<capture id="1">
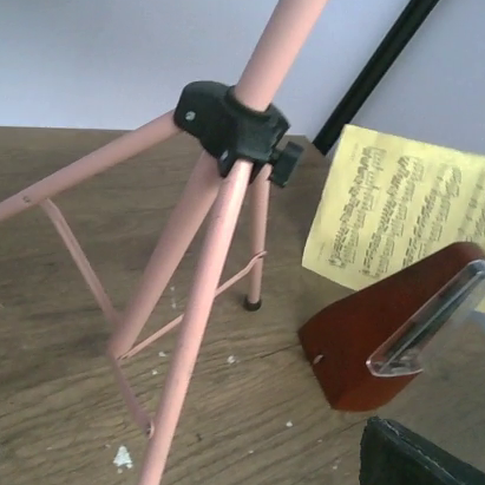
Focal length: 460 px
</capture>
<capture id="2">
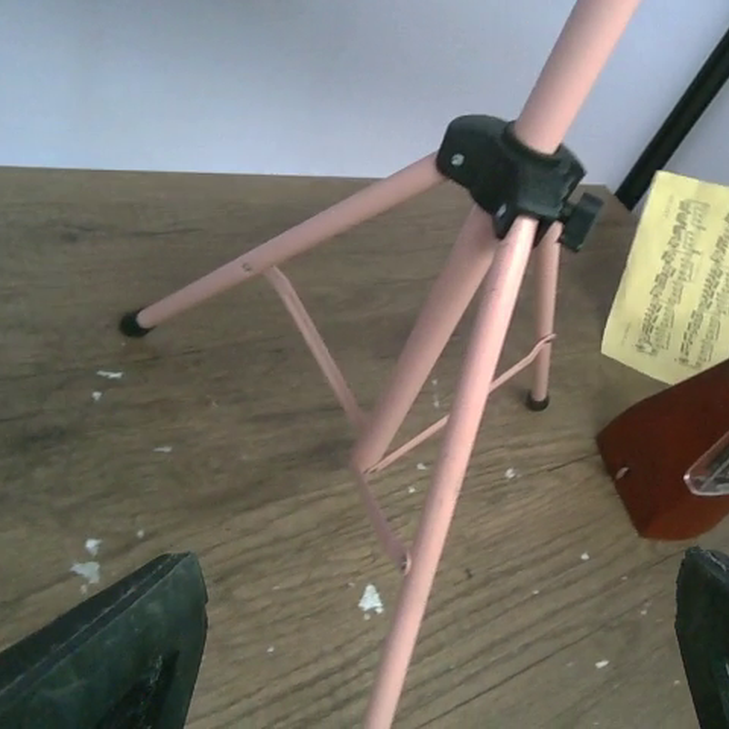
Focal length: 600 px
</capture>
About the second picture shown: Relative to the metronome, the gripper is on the left.
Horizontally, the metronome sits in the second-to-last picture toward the right.
